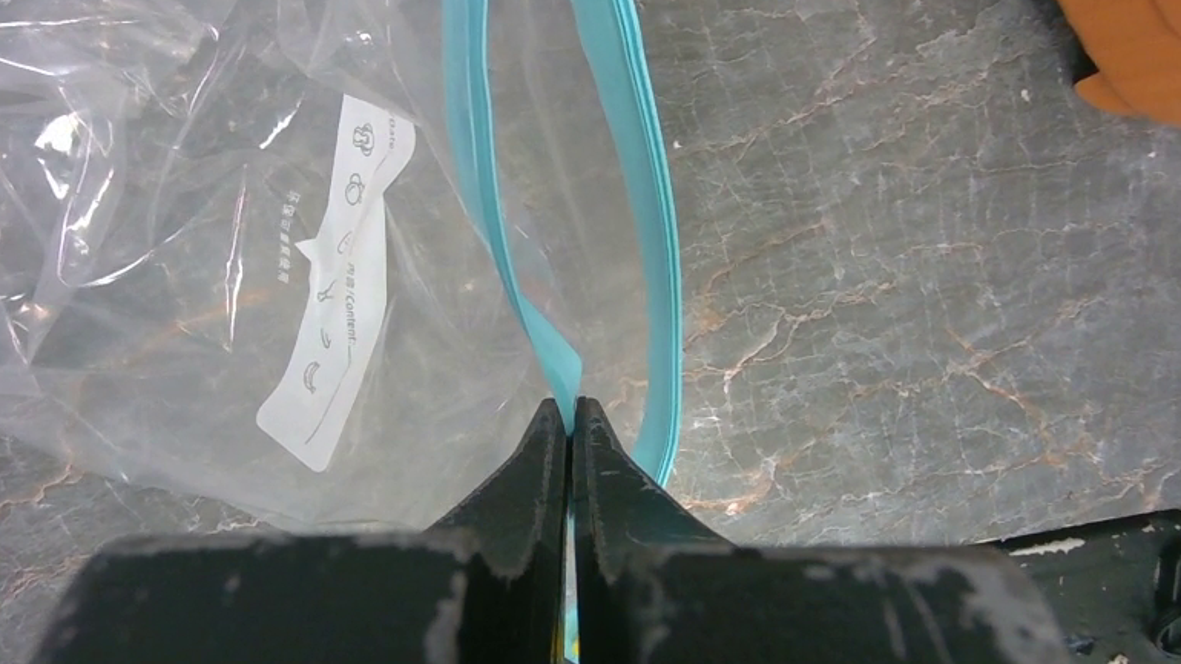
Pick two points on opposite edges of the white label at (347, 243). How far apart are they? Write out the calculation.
Physical size ~ 14.6 cm
Opposite edges: (299, 459), (378, 107)
Size in pixels = sqrt((378 - 299)**2 + (459 - 107)**2) = 361 px
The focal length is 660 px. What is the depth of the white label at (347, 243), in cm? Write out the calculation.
Distance from the camera = focal length * physical size / size in pixels = 660 * 14.6 / 361 = 26.7 cm
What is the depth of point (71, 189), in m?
0.241
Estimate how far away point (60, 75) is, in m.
0.234
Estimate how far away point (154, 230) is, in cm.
24.9
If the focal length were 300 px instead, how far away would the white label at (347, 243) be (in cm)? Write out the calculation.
Distance from the camera = focal length * physical size / size in pixels = 300 * 14.6 / 361 = 12.1 cm
